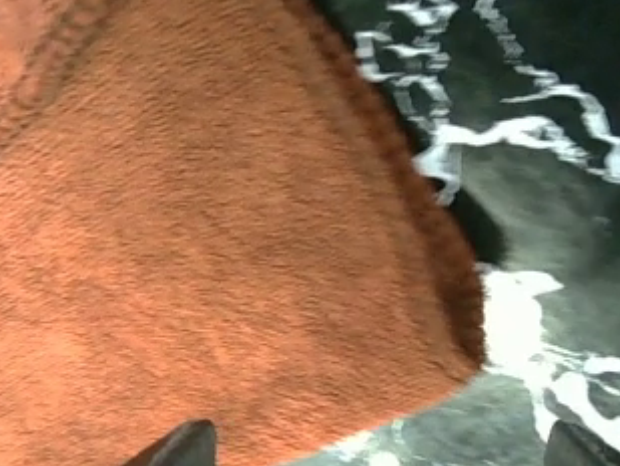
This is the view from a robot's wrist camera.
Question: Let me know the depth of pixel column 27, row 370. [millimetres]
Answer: About 215 mm

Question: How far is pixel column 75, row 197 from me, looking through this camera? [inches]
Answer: About 7.2 in

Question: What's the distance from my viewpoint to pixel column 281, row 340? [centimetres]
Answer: About 18.1 cm

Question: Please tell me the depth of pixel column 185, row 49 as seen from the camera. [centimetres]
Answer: About 15.8 cm

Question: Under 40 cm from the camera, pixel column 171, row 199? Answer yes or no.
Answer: Yes

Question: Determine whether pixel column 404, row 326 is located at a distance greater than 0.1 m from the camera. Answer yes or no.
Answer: Yes

